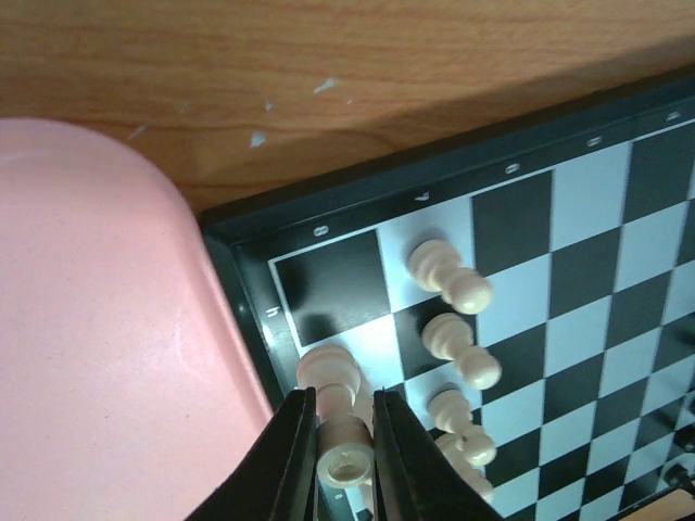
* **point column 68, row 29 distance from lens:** 96 millimetres.
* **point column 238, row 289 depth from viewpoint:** 119 millimetres.
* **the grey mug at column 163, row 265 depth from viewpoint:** Not found.
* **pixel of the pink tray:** column 99, row 327
